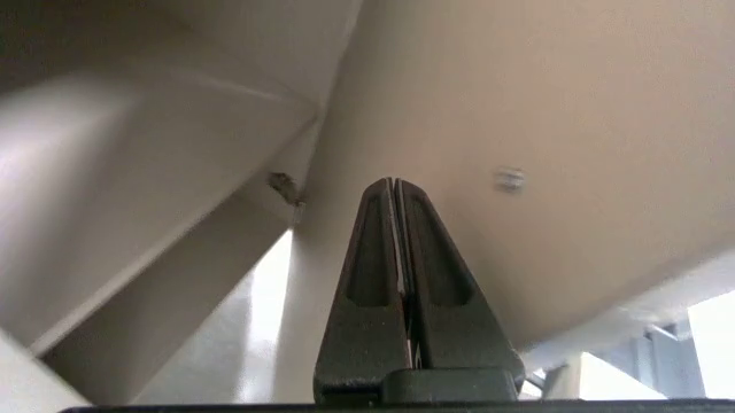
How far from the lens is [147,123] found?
1.262ft

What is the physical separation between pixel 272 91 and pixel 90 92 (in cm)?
19.5

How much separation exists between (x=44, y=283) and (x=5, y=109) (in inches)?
7.43

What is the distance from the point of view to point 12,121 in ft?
1.09

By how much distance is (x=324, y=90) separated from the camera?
1.543 ft

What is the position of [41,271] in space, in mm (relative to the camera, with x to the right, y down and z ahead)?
(-238, 44, 270)

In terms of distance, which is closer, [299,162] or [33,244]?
[33,244]

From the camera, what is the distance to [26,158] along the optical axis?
315 millimetres

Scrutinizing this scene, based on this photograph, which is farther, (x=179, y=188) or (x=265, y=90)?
(x=265, y=90)

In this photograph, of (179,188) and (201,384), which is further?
(201,384)

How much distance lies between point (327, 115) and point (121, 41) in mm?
261

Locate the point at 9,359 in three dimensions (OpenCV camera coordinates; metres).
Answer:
(-0.205, 0.086, 0.213)

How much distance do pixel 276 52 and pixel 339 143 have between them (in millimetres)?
161

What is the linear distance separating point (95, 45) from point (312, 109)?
0.843 feet

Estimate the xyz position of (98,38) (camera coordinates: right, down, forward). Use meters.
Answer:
(-0.318, -0.204, 0.437)

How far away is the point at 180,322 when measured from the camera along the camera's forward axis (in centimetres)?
53.8

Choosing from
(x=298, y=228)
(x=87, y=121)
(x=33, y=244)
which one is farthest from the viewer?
(x=298, y=228)

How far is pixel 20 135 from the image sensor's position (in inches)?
12.84

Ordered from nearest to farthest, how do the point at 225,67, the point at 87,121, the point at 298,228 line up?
1. the point at 87,121
2. the point at 225,67
3. the point at 298,228

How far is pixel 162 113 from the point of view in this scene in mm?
400

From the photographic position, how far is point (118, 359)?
482 millimetres

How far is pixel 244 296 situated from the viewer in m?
0.72

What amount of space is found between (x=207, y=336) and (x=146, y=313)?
0.517ft
